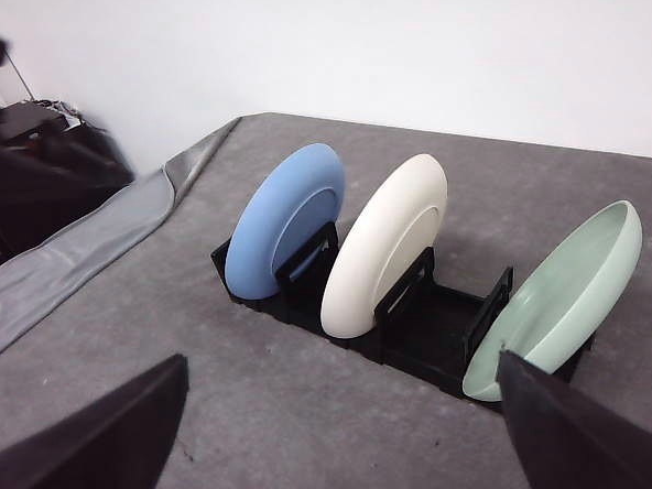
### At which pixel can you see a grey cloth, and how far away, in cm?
(x=80, y=261), 80.3 cm

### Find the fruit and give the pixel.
no fruit visible

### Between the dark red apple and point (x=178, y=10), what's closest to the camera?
no dark red apple in view

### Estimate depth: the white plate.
43.2 cm

